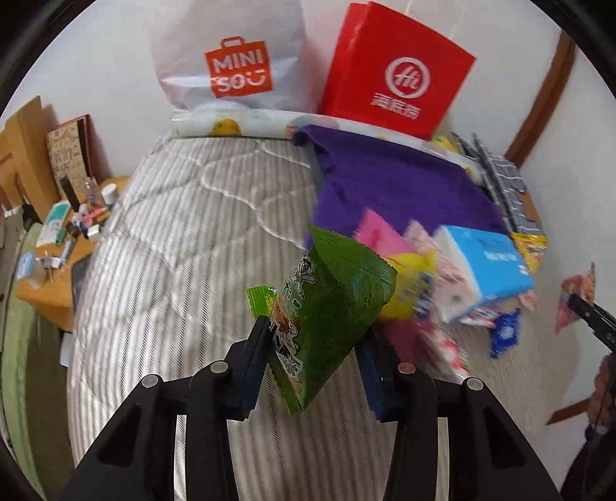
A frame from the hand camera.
**Which is the more distant of the striped bed cover at 184,239 and the surface at 277,224?**
The surface at 277,224.

**Is the green snack packet at 330,308 less than 0.04 m from the camera?**
No.

**Taking 0.08 m as the threshold, is the surface at 272,296 beyond it from the camera?**
Yes.

**Measure how far the green snack packet at 330,308 and the striped bed cover at 184,239 are from each other. In meters, please.**
About 0.177 m.

**How far does the surface at 395,113 lie from the point of view of this shot? In meters, please.**
About 0.363 m.

**How far from the camera would you say the surface at 273,118 is? In meters, please.**
About 0.297 m.

**How far does the surface at 366,233 lie from the point of view of this shot? In meters, please.**
About 0.185 m.

